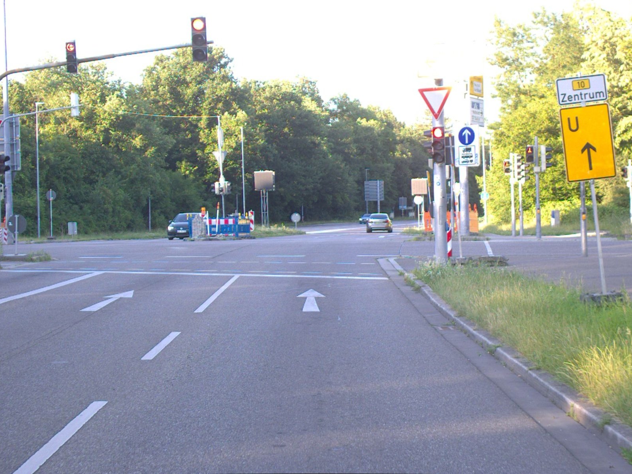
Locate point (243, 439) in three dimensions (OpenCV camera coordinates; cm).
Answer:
(-47, 132, 891)

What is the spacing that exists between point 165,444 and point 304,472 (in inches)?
48.1

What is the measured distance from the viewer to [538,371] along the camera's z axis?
11900 millimetres

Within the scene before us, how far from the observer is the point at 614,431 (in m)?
8.83

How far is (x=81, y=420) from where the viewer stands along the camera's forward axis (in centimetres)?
972

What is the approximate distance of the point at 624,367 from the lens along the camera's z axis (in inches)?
398

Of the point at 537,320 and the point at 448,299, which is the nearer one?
the point at 537,320

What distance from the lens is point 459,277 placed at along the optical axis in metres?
22.9

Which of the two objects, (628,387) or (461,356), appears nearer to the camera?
(628,387)

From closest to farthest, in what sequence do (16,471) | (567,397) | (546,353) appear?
(16,471) < (567,397) < (546,353)

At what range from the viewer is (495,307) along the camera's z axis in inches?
649

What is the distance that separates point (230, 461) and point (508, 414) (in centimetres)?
276

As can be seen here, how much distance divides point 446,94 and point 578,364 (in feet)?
64.8

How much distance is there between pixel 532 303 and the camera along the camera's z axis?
648 inches

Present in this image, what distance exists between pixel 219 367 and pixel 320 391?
2079 mm

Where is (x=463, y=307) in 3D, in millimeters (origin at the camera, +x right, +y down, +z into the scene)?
(2083, 990, 19163)

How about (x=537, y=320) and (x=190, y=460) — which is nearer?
(x=190, y=460)

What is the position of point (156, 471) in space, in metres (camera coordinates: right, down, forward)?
(-0.91, 1.34, 7.78)

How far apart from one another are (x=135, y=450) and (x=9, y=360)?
5221 mm

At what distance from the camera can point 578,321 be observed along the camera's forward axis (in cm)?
1414

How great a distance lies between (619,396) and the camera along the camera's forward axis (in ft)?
31.3

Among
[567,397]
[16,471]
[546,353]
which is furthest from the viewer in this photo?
[546,353]

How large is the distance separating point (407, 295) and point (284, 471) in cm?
1514
